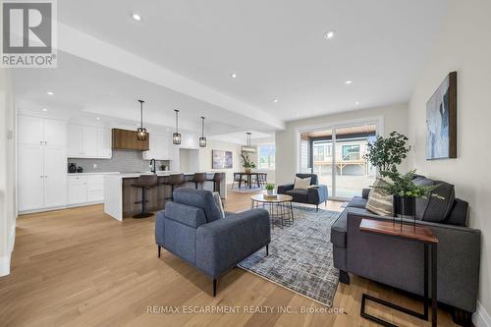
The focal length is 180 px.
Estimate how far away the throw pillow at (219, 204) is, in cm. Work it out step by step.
Edge pixels: (214, 191), (224, 217)
True size ≈ 33.0 cm
Size in pixels = sqrt((224 - 214)^2 + (217 - 191)^2) = 28 px
Depth = focal length * true size / size in pixels = 180 * 33.0 / 28 = 212.1 cm
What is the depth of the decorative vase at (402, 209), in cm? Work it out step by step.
Edge pixels: (401, 196), (401, 227)
True size ≈ 23.7 cm
Size in pixels = 227 - 196 = 31 px
Depth = focal length * true size / size in pixels = 180 * 23.7 / 31 = 137.6 cm
